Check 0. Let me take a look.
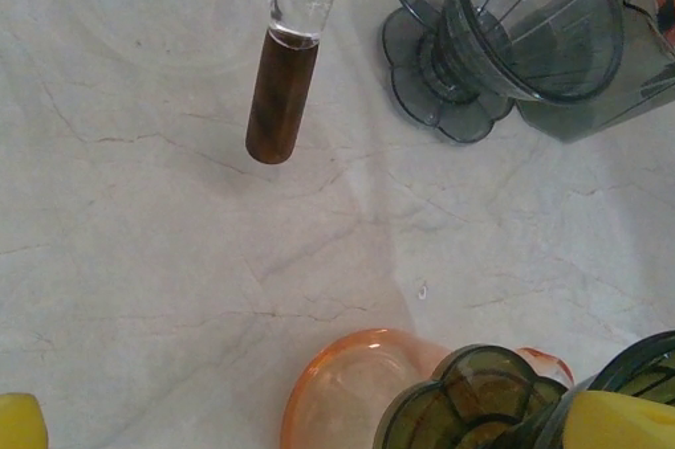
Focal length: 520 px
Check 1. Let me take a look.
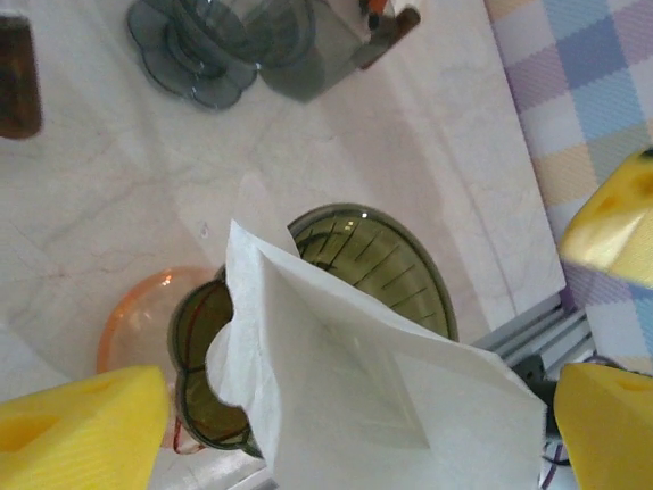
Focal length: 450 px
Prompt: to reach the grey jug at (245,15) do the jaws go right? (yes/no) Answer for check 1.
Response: No.

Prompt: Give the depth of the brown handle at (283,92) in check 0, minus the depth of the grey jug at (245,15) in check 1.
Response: -12.8 cm.

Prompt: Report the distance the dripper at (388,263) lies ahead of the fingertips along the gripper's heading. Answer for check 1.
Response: Roughly 10.4 cm.

